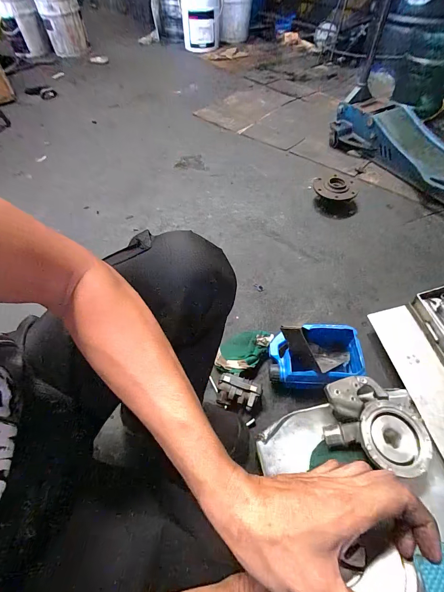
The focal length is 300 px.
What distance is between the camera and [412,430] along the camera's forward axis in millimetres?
598

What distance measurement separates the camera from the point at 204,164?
1.32m

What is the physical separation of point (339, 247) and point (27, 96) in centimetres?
183.9

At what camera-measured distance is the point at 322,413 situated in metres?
0.66

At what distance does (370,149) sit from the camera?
4.351ft

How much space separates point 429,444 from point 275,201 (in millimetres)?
907

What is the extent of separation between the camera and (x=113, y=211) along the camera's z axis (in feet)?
3.79

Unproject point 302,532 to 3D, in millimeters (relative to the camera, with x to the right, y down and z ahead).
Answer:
(54, 160, 202)

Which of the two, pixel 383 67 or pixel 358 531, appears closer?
pixel 358 531

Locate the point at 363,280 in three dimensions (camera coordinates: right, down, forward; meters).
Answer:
(0.449, -0.050, 0.948)

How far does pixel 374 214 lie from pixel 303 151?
515mm

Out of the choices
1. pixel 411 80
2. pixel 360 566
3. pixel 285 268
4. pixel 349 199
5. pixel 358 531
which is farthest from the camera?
pixel 411 80

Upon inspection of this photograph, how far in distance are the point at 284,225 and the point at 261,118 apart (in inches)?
34.90

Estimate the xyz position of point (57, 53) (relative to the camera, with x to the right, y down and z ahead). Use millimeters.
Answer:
(-1036, -1528, 1887)

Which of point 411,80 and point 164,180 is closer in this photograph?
point 164,180

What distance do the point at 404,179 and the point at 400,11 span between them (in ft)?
3.58

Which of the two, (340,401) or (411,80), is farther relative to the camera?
(411,80)

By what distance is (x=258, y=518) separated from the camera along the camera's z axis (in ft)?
0.69

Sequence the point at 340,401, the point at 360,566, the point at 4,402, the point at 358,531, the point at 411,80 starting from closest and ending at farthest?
the point at 358,531, the point at 360,566, the point at 4,402, the point at 340,401, the point at 411,80

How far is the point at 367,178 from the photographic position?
4.218ft

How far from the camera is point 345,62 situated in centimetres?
200.7

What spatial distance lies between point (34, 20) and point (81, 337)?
245.1 centimetres

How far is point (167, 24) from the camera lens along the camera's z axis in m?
2.00
